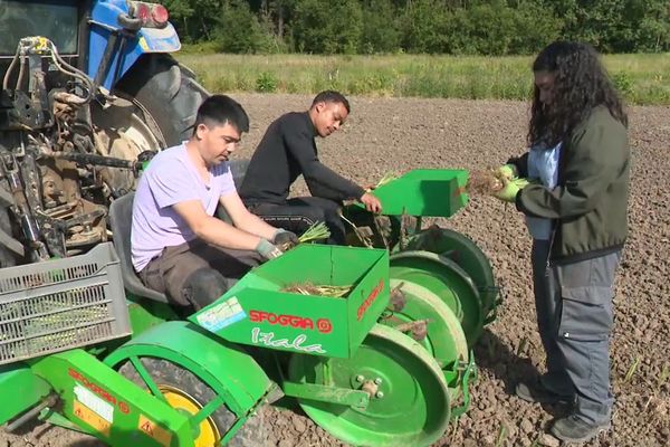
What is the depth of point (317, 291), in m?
2.539
